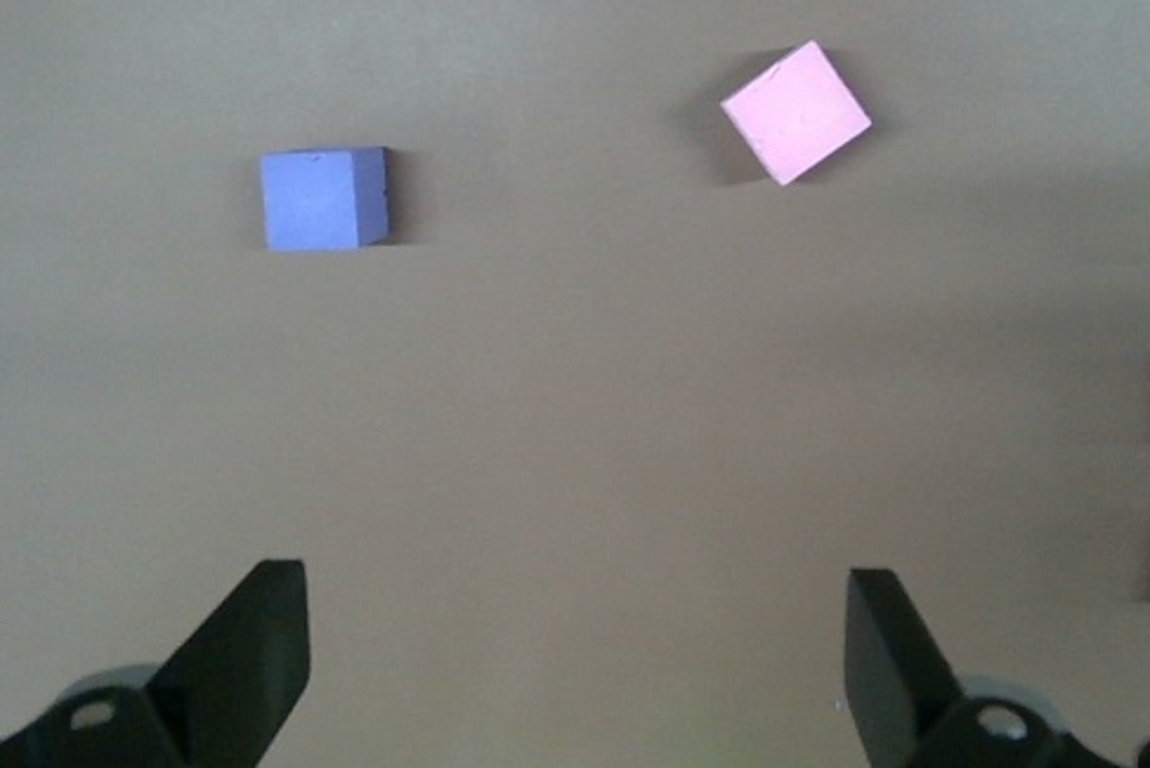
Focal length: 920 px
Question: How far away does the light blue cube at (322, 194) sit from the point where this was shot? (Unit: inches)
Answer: 22.2 inches

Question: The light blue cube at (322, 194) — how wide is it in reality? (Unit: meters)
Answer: 0.075 meters

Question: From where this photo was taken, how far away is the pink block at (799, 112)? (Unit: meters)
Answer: 0.528 meters

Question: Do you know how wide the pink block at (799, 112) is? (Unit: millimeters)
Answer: 63 millimeters

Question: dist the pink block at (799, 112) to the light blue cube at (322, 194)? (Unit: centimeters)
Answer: 29.3 centimeters

